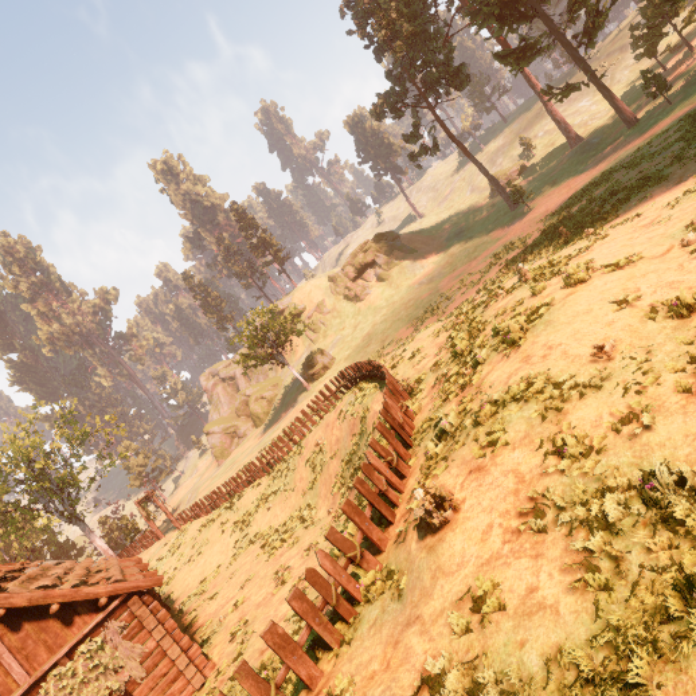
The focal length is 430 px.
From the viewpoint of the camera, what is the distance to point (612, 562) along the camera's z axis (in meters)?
4.99

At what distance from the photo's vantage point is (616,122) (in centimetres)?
4184

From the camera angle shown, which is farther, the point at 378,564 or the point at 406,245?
the point at 406,245

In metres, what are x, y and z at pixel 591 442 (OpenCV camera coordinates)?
(3.79, 1.45, 6.57)

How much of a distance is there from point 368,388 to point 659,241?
12073 millimetres

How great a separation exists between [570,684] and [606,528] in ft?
5.75

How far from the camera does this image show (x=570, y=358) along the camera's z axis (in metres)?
8.42

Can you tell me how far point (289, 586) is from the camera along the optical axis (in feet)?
51.3

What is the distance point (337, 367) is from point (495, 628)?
39.6m

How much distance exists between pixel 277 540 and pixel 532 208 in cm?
3617

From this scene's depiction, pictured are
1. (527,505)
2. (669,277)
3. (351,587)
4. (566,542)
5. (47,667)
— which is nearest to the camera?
(566,542)

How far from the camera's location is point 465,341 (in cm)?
1377

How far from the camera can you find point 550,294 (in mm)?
11463

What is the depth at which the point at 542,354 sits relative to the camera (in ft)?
29.9

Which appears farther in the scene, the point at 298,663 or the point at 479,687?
the point at 298,663

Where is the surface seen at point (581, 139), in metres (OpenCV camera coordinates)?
(26.86, -24.07, 46.22)

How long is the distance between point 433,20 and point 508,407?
59.5 m

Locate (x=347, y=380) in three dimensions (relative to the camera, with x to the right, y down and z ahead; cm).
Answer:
(3, 170, 2356)

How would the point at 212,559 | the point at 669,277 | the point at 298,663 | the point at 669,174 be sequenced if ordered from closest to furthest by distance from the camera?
the point at 298,663 → the point at 669,277 → the point at 669,174 → the point at 212,559

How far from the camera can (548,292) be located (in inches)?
461

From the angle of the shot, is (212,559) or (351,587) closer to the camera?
(351,587)

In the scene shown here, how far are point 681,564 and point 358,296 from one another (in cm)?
5233

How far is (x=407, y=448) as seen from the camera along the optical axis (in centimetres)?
1164
